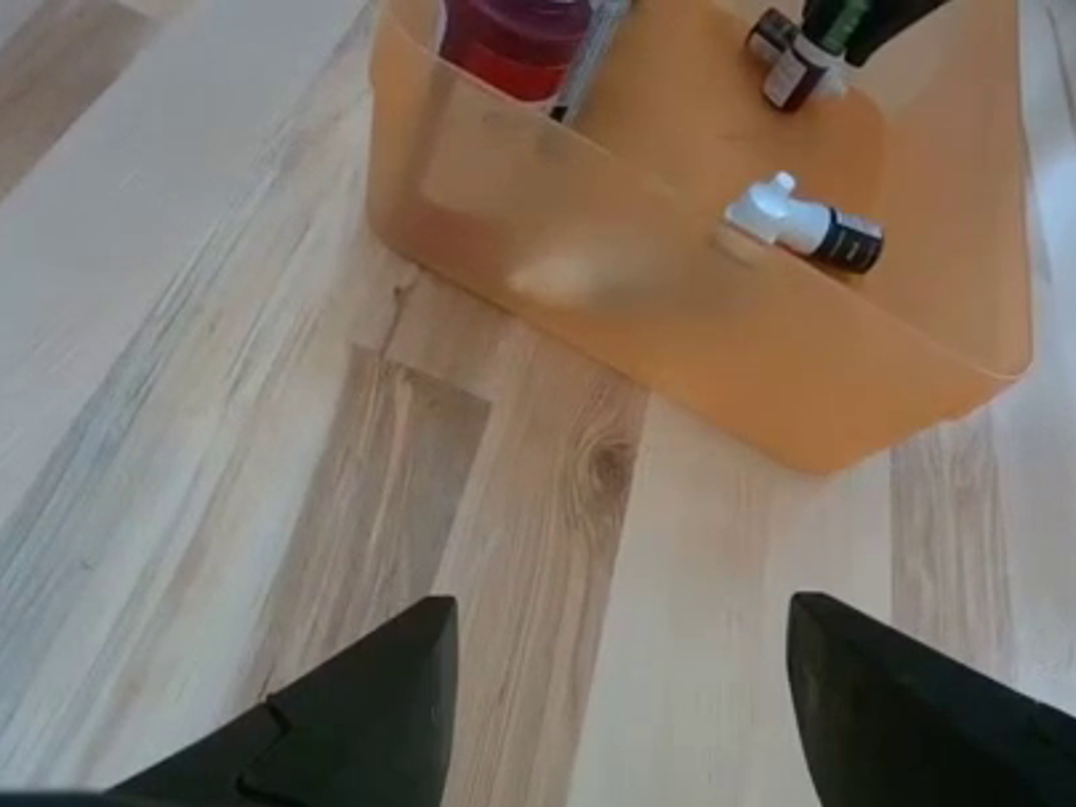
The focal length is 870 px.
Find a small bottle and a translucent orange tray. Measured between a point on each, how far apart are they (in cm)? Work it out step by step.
Small bottle: pixel (826, 235), depth ≈ 30.7 cm
Translucent orange tray: pixel (555, 214), depth ≈ 21.5 cm
Offset across the image ≈ 10.0 cm
Depth offset = 30.7 − 21.5 = 9.2 cm
Distance = √(offset across the image² + depth offset²) = √(10.0² + 9.2²) = 13.6 cm
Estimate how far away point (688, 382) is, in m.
0.253
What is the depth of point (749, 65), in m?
0.381
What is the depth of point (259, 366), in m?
0.215
